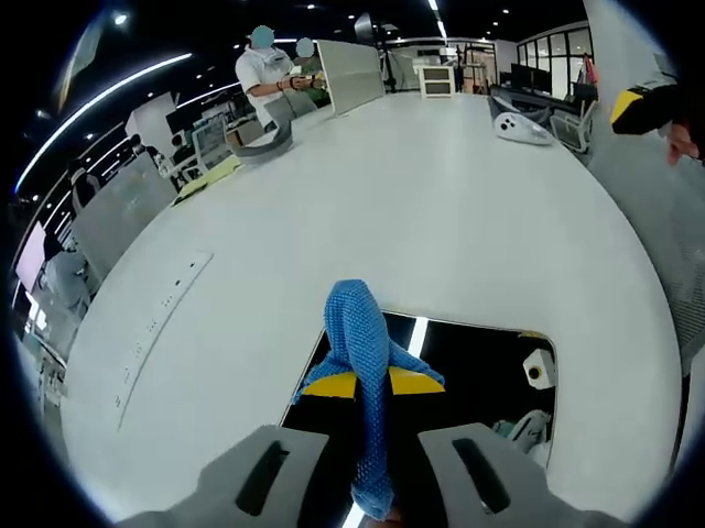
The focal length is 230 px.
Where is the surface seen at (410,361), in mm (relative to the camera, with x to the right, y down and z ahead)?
(24, 51, 119)

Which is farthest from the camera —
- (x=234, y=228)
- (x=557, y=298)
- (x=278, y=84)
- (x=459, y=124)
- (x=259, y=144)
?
(x=278, y=84)

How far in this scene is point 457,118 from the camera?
1.751 ft

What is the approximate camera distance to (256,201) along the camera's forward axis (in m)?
0.350

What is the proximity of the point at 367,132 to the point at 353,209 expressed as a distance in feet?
1.221

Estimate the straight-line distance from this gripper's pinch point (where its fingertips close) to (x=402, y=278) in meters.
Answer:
0.080

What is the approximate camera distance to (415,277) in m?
0.182

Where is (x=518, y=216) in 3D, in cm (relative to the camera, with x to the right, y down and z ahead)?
(16.6, -5.7, 21.0)

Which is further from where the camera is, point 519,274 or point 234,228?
point 234,228

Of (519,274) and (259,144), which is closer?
(519,274)

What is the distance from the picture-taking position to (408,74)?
4.447 ft

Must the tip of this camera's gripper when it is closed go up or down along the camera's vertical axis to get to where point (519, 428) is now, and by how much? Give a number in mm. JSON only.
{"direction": "down", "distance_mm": 40}

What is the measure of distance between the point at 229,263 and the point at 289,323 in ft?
0.445

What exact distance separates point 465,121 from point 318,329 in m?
0.641

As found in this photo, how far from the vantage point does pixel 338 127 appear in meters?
0.633

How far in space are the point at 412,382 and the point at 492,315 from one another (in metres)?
0.091

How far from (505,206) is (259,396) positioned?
0.298 metres

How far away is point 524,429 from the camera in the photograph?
8.5cm

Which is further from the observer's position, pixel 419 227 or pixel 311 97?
pixel 311 97

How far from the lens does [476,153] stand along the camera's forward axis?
1.096ft

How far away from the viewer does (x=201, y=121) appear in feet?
8.866

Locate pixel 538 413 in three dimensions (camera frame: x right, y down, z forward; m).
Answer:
(0.102, 0.085, 0.088)

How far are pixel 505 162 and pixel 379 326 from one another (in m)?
0.354

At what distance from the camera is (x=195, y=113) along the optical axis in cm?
256.1

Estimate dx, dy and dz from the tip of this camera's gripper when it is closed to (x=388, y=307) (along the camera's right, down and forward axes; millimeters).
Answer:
(19, -22, 44)

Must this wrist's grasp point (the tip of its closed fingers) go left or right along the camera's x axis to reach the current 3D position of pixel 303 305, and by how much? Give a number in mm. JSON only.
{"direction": "left", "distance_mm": 48}

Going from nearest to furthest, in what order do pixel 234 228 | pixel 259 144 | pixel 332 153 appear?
pixel 234 228, pixel 332 153, pixel 259 144
